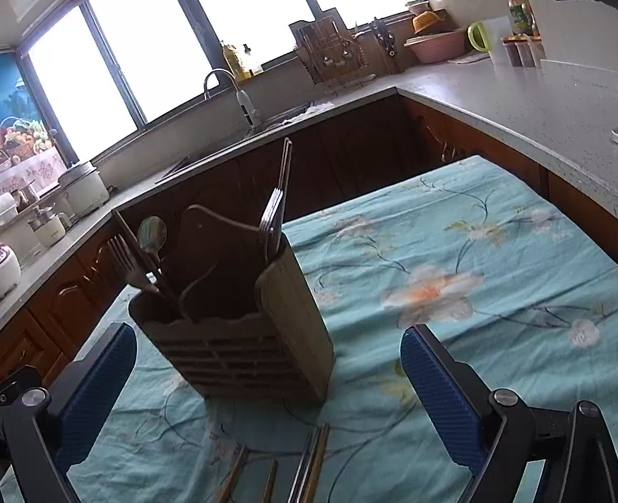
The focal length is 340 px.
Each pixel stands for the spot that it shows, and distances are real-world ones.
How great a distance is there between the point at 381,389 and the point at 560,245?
242 mm

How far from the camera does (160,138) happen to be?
1835mm

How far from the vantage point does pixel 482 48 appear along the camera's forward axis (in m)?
0.856

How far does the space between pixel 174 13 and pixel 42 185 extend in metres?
1.365

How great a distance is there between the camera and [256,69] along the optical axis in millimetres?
1646

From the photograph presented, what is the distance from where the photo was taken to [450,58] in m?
1.252

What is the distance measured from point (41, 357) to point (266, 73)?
1710 mm

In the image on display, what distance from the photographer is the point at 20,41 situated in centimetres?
145.4

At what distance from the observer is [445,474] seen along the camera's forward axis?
0.598 ft

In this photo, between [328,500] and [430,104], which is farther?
[430,104]

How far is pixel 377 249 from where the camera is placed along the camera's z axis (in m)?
0.434

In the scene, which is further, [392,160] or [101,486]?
[392,160]

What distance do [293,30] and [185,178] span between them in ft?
2.887

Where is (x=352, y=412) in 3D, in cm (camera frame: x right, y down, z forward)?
(3.8, 13.1, 25.9)

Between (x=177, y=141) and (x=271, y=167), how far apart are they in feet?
2.871

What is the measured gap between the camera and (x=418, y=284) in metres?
0.354

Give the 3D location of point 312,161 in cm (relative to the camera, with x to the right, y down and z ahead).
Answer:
(1.8, -34.3, 129.2)

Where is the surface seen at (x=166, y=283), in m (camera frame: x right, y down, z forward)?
(-0.135, 0.032, 0.307)

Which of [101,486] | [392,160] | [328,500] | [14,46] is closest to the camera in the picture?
[328,500]

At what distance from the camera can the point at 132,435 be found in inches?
11.88

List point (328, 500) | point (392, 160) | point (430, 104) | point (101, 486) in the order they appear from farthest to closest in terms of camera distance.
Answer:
1. point (392, 160)
2. point (430, 104)
3. point (101, 486)
4. point (328, 500)

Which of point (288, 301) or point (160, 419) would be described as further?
point (160, 419)

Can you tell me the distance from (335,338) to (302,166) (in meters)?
1.056
